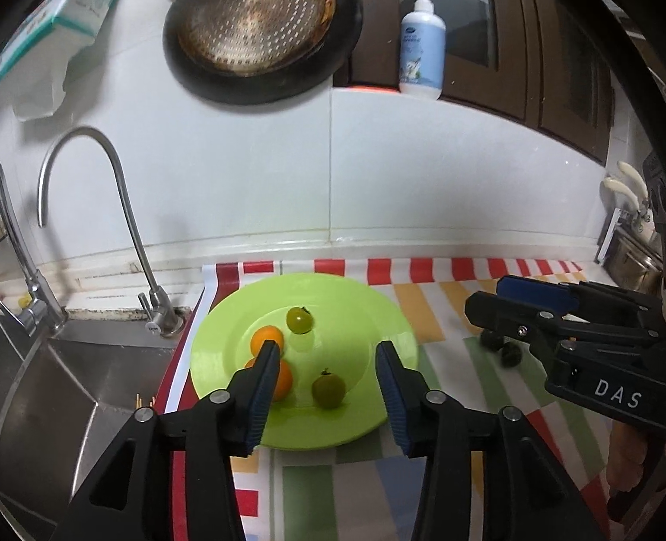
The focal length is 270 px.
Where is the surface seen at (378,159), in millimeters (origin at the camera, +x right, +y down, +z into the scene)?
(57, -138, 307)

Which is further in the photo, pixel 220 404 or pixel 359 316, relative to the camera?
pixel 359 316

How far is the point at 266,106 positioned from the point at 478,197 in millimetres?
319

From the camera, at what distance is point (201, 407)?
6.6 centimetres

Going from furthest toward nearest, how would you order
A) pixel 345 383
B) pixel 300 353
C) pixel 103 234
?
pixel 103 234 > pixel 300 353 > pixel 345 383

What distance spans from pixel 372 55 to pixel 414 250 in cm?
29.2

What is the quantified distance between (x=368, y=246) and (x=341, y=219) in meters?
0.053

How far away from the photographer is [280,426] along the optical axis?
17.4 centimetres

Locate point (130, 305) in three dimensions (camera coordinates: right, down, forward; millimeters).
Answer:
(-295, 48, 302)

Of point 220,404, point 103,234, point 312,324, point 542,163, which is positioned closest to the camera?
point 220,404

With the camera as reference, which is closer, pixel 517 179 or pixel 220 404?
pixel 220 404

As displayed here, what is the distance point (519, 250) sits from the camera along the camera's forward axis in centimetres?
39.0

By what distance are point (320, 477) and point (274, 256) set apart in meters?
0.267

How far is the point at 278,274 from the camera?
0.347 m

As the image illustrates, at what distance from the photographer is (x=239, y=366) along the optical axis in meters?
0.228

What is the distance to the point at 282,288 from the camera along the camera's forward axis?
1.031 feet

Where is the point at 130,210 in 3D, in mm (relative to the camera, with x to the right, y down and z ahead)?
(-202, -63, 205)

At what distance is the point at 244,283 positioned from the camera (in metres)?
0.341

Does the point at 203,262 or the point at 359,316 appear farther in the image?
the point at 203,262

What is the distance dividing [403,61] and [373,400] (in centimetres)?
39.0

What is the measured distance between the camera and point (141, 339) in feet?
0.887

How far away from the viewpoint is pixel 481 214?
0.364m

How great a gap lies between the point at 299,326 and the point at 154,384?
0.180 metres
